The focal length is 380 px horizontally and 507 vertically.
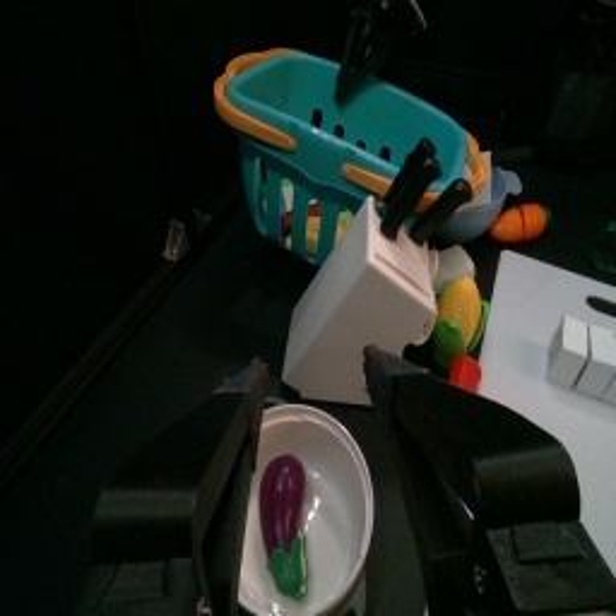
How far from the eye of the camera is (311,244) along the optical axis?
405 millimetres

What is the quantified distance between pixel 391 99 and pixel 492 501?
453mm

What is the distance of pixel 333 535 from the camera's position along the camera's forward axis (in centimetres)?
28.3

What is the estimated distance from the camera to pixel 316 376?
0.348 m

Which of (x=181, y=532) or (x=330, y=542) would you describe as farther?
(x=330, y=542)

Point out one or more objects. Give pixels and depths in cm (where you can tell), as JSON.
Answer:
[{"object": "white dish", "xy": [309, 499]}, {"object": "toy eggplant", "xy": [285, 511], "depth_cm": 27.4}]

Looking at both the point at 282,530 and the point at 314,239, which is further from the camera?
the point at 314,239

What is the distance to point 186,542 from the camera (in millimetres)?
69

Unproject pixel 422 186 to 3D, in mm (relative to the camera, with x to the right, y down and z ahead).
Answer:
(82, -68, 273)

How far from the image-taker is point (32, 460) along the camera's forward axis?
13.83 inches

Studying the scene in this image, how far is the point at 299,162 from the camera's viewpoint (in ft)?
1.162

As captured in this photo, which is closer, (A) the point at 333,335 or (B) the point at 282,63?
(A) the point at 333,335

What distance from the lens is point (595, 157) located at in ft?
2.046

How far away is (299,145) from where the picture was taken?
34.7cm

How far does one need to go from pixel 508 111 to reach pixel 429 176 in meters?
0.589

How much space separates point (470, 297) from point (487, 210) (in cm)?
13.4

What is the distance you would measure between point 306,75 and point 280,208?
0.172 meters

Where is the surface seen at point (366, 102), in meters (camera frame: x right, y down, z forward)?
(0.073, -0.197, 0.474)
